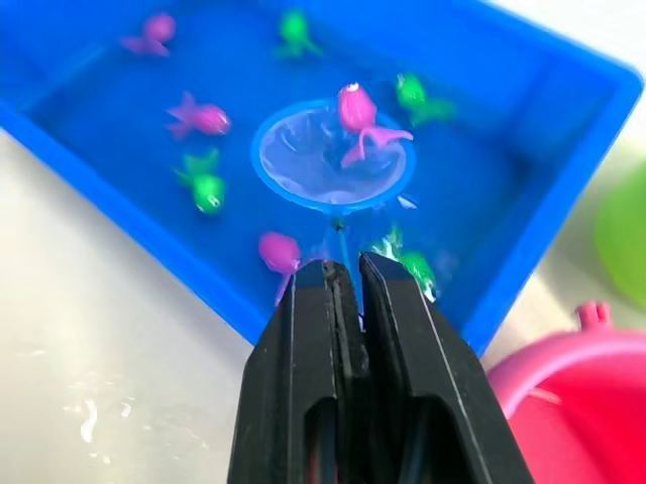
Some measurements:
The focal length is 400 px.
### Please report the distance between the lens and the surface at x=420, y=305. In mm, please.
69 mm

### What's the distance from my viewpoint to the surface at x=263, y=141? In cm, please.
19.3 cm

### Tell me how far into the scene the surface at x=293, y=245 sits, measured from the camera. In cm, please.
19.3 cm

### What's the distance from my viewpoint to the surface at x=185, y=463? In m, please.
0.196 m

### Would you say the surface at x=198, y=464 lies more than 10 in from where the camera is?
No

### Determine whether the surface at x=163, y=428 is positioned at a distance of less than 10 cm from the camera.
No

